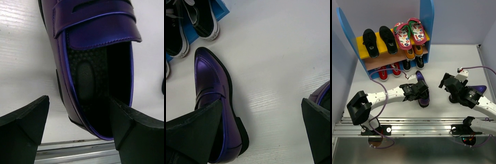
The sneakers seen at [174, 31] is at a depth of 40 centimetres.
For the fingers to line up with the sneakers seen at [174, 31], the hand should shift 26 centimetres left.
